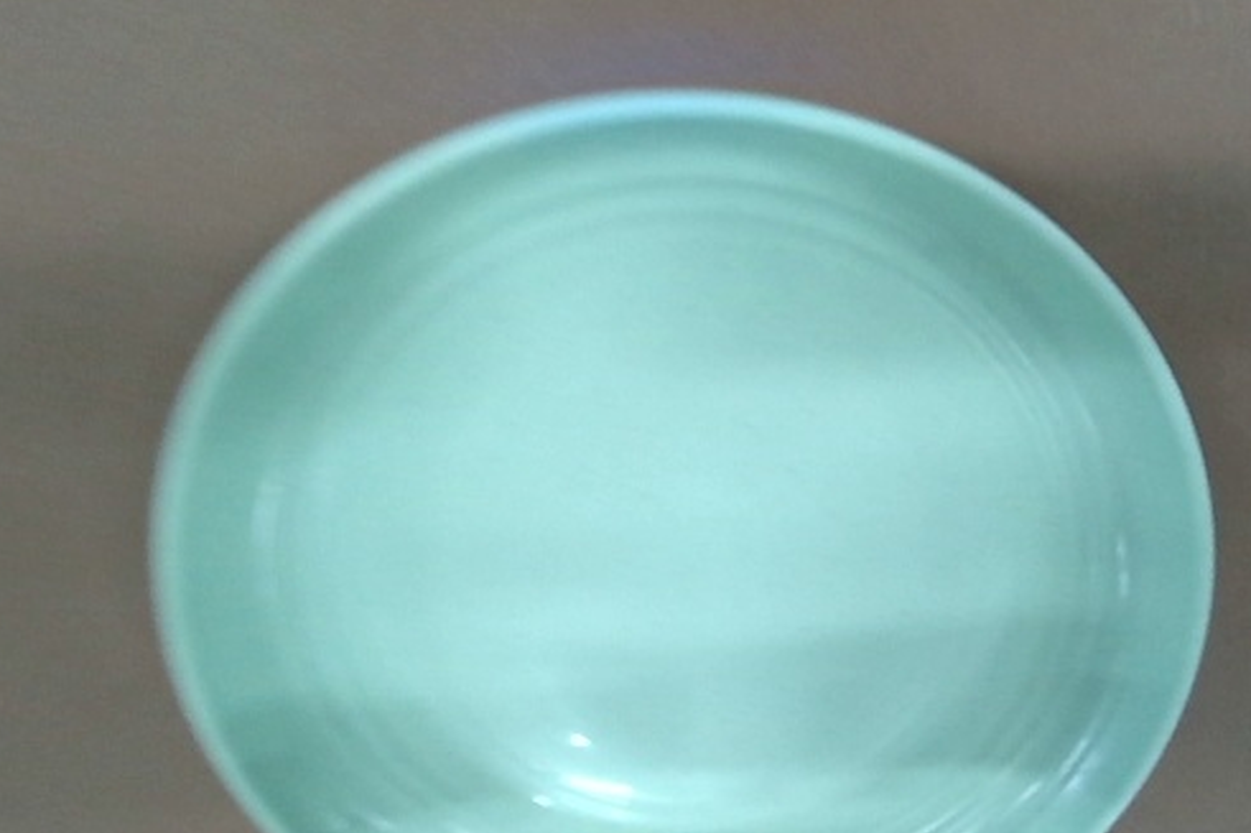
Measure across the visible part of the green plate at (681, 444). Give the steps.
Real size ~ 19.1 cm
Edge pixels: (155, 503), (1211, 548)
Size in pixels = sqrt((1211 - 155)**2 + (548 - 503)**2) = 1057 px
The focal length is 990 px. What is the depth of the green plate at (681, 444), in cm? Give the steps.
Depth = focal length * real size / size in pixels = 990 * 19.1 / 1057 = 17.9 cm
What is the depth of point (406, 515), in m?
0.198
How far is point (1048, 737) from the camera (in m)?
0.217
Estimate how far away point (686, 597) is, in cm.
21.0
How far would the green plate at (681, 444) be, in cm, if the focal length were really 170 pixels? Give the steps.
Depth = focal length * real size / size in pixels = 170 * 19.1 / 1057 = 3.1 cm
